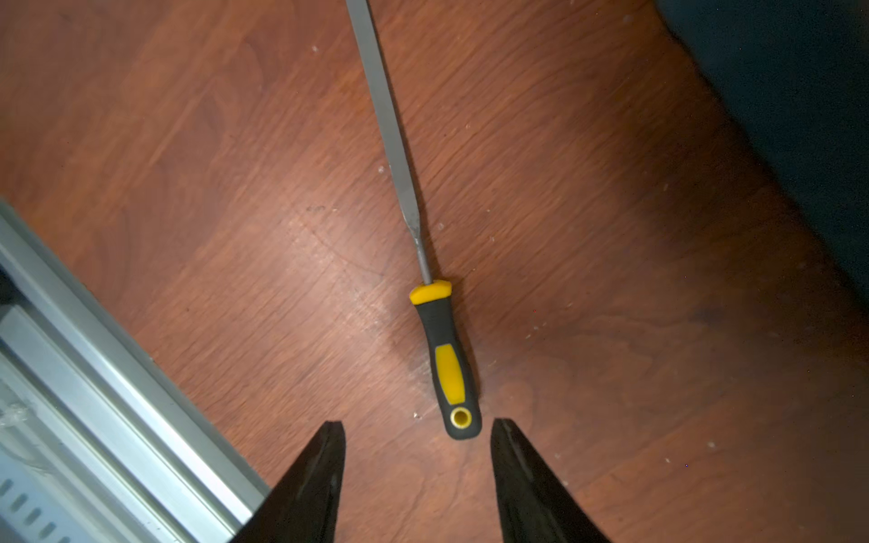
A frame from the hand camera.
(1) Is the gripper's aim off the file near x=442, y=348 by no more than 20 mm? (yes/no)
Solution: Yes.
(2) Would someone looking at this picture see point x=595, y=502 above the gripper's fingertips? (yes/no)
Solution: No.
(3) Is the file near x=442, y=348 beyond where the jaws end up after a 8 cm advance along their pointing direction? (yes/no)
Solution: No.
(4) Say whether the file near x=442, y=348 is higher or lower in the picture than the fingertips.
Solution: Higher.
